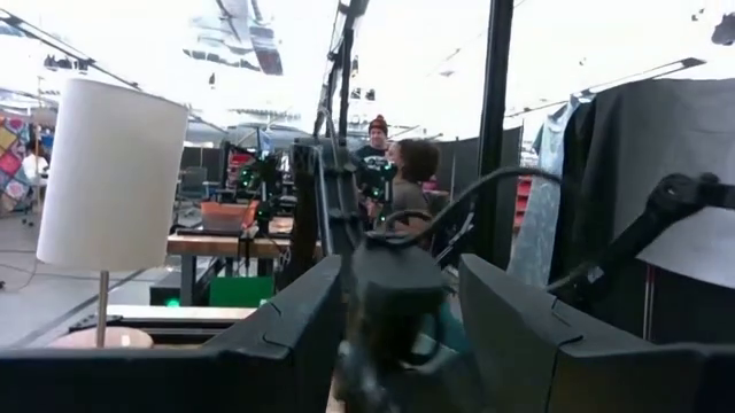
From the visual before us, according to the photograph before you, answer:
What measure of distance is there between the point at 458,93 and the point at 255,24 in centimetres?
273.2

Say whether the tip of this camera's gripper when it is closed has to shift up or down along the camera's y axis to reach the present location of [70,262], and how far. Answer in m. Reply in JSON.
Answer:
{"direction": "down", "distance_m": 0.050}

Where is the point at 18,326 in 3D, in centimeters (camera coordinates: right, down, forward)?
(-244.0, 81.5, 256.2)

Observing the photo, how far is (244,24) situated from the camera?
4.46 meters

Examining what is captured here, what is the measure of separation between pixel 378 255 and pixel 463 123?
5.01 metres

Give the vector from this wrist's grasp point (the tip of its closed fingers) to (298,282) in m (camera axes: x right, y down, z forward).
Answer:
(-0.027, -0.002, -0.023)

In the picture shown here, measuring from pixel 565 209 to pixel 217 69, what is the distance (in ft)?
14.94

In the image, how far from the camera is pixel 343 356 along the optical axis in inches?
10.52

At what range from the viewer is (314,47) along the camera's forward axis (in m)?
4.67

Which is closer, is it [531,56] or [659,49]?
[659,49]

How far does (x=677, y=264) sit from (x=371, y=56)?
13.516 feet

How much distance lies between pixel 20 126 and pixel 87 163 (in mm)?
6252

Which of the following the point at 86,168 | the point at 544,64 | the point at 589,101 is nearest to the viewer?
the point at 86,168

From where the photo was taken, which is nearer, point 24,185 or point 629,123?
point 629,123

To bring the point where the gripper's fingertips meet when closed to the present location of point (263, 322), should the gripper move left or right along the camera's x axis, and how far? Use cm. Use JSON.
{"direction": "left", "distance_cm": 2.9}

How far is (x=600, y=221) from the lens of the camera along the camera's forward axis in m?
2.13

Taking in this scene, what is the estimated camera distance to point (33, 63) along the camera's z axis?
15.111 feet

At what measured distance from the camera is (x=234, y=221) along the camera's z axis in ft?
6.64

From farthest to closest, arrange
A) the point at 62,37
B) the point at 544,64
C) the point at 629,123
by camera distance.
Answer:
the point at 62,37, the point at 544,64, the point at 629,123

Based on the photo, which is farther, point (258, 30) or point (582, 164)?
point (258, 30)

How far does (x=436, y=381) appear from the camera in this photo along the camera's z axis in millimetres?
234

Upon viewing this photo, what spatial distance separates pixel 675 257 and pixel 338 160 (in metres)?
2.00

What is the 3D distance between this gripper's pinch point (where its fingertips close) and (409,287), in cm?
14.0

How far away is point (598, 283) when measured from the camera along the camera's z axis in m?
0.76

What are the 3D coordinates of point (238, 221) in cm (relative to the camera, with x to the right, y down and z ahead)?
(-71.6, 6.8, 202.2)

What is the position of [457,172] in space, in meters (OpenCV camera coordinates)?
(0.926, -0.389, 3.928)

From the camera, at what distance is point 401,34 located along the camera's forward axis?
446.8cm
